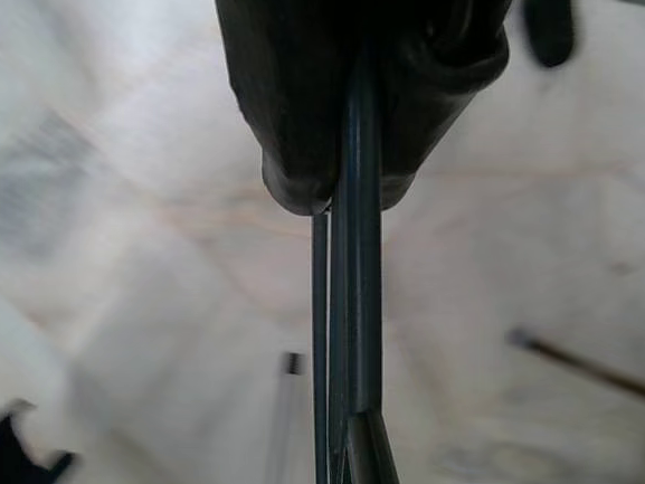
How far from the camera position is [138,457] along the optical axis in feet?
2.436

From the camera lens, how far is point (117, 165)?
23.82 inches

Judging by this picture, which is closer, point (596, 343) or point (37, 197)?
point (37, 197)

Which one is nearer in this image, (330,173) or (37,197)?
(330,173)

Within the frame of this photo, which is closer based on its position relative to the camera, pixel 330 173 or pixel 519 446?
pixel 330 173

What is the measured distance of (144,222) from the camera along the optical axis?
618 mm

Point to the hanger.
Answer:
(349,333)

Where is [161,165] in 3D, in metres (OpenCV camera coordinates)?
(-0.217, -0.103, 0.607)

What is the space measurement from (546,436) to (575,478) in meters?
0.104

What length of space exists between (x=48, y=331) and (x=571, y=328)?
829 mm

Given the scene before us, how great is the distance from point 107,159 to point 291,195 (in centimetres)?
60.3

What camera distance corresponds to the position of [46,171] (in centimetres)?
60.2

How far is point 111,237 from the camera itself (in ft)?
2.030

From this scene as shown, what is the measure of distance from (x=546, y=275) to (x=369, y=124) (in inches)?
30.47

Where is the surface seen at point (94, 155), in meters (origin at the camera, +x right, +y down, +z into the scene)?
(-0.305, -0.116, 0.602)

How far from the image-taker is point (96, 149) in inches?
23.65

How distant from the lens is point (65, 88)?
58.8 cm

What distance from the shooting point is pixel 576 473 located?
799 millimetres
